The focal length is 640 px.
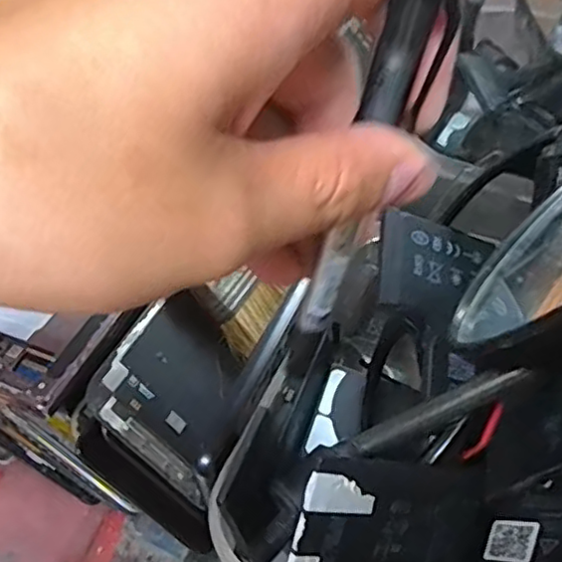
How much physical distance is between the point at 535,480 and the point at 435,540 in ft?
0.139

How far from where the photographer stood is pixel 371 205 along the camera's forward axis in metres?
0.164

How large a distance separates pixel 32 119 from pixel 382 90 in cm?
8.5

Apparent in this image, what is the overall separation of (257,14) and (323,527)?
0.485 feet

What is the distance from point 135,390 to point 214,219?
0.135m

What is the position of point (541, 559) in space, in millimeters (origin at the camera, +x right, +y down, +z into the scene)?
(80, 86, 196)

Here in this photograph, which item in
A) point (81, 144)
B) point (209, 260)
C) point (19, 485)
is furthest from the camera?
point (19, 485)

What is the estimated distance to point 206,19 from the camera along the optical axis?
116mm

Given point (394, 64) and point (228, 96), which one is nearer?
point (228, 96)

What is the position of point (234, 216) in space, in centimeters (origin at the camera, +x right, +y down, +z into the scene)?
(-1.0, -1.3, 13.2)

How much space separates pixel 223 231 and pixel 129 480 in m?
0.145

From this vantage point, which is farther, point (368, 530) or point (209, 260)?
point (368, 530)

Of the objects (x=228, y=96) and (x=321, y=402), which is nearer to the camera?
(x=228, y=96)

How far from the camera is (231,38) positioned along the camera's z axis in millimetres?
118

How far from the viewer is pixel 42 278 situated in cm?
11.6

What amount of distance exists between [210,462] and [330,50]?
0.423 ft

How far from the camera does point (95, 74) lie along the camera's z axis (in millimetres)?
112

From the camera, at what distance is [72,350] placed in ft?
0.768

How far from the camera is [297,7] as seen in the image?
12.4 cm

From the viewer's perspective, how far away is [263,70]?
125mm

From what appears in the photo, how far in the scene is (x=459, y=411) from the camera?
217mm

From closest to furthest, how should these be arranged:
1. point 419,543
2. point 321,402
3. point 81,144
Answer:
point 81,144, point 419,543, point 321,402

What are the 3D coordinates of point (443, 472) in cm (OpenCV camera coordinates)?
(5.6, 6.7, 22.1)
